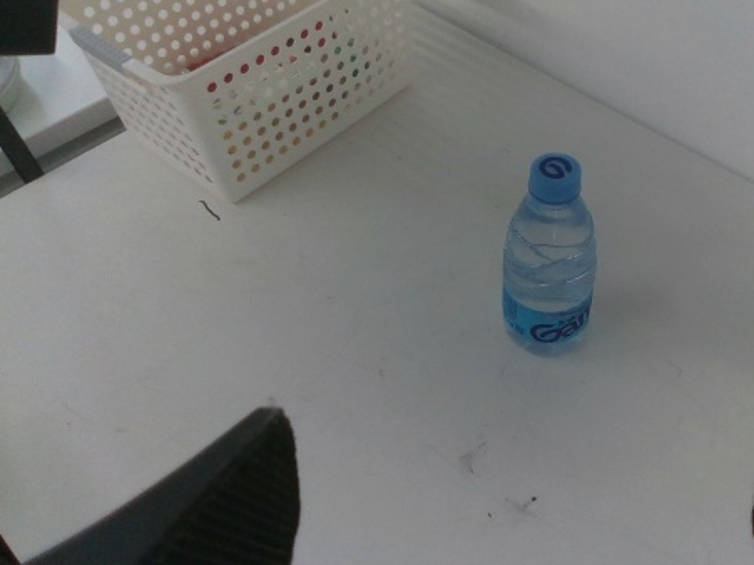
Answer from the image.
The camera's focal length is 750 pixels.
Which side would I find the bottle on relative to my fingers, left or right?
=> Right.
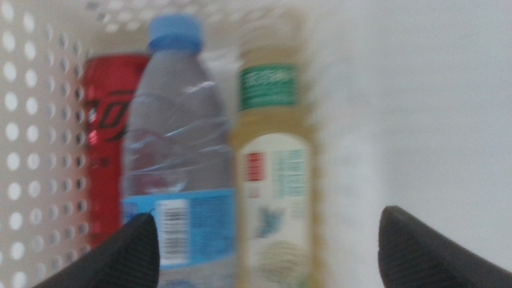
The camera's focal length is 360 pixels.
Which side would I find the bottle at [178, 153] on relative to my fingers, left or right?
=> Left.
